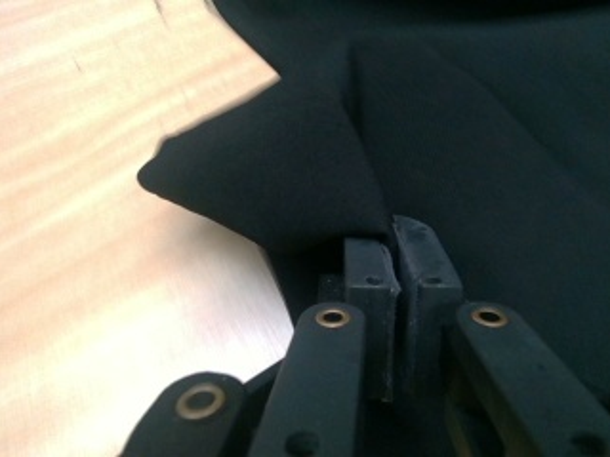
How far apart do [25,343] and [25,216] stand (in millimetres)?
50

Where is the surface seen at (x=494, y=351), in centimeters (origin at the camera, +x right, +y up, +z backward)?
(2.9, -1.9, -6.1)

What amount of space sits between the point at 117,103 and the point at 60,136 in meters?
0.026

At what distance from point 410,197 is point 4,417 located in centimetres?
14.6

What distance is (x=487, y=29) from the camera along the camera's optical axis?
0.589ft

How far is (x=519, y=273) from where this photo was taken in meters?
0.128

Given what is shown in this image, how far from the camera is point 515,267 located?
129 mm

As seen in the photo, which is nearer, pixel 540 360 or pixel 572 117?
pixel 540 360

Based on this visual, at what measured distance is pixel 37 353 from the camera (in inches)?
5.49

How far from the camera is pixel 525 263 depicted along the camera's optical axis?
0.129 m

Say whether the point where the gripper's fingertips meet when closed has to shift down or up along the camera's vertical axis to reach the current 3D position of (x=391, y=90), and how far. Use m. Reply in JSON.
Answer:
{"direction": "up", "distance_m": 0.065}

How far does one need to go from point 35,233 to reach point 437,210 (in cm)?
14.7

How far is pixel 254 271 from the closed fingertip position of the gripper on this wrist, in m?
0.039

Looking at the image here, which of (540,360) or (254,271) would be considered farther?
(254,271)

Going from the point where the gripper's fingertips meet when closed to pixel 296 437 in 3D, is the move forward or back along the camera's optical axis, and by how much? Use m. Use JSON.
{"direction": "back", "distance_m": 0.063}

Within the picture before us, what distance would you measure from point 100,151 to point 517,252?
6.39 inches

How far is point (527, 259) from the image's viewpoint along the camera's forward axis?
0.130 metres

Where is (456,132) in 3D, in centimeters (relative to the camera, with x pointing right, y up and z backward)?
(6.1, 3.8, -16.0)

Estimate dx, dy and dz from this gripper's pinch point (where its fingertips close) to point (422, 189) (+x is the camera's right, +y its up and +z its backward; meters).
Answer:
(0.023, 0.022, -0.036)

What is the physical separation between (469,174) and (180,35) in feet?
0.469

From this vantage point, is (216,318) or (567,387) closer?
(567,387)

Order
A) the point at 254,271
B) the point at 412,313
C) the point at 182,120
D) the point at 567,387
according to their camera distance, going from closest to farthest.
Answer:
the point at 567,387, the point at 412,313, the point at 254,271, the point at 182,120

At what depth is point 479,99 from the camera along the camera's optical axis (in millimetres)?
166

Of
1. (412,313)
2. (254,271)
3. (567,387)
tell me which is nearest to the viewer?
(567,387)

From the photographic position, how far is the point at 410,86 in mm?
170

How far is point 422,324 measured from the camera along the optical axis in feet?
0.259

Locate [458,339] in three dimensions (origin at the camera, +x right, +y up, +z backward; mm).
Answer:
(26, -19, -68)
